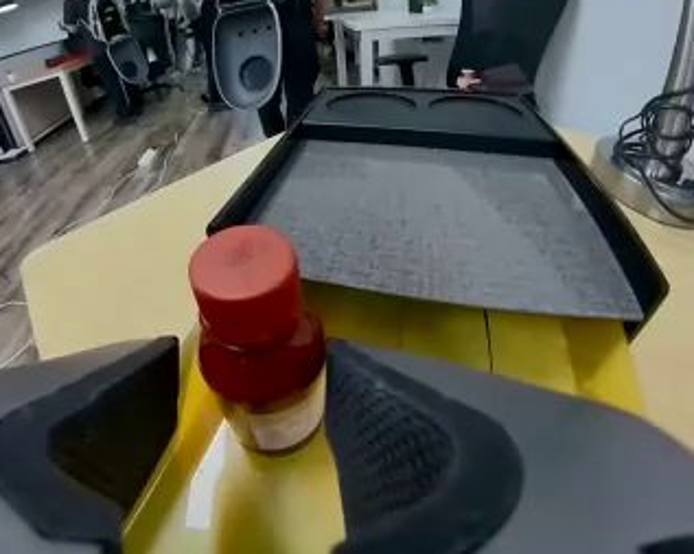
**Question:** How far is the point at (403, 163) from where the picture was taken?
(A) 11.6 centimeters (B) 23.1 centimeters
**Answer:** B

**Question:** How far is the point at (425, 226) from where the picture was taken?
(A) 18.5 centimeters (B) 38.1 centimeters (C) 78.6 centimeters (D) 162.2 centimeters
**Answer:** A

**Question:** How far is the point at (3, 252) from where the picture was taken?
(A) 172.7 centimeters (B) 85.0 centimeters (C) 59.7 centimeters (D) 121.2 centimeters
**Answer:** D

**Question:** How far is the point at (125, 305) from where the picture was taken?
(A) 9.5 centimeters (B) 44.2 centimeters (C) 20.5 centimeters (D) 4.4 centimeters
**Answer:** C

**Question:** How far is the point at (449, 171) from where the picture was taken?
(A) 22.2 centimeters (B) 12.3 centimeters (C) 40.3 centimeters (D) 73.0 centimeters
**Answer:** A

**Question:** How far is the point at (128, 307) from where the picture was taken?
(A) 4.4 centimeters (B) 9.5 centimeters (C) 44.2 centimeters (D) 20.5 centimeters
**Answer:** D

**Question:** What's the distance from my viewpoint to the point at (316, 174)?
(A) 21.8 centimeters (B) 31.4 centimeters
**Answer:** A

